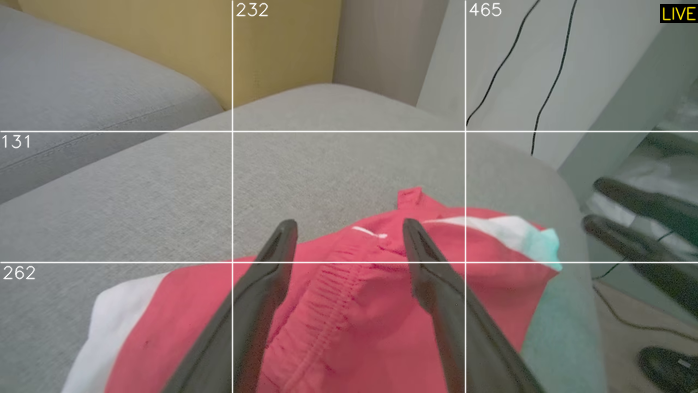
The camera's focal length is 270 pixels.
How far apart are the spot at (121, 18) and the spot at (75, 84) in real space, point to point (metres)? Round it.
Estimated: 0.26 meters.

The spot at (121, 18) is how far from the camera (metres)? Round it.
0.53 meters or so.

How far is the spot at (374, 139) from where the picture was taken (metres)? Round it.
It's about 0.35 meters away.

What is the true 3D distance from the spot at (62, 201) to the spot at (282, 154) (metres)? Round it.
That's roughly 0.19 meters.

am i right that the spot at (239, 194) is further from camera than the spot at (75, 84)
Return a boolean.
False

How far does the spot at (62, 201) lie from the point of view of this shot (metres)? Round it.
Close to 0.20 meters.

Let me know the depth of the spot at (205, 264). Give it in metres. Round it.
Somewhere near 0.17 meters.

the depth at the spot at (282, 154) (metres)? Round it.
Approximately 0.29 meters.

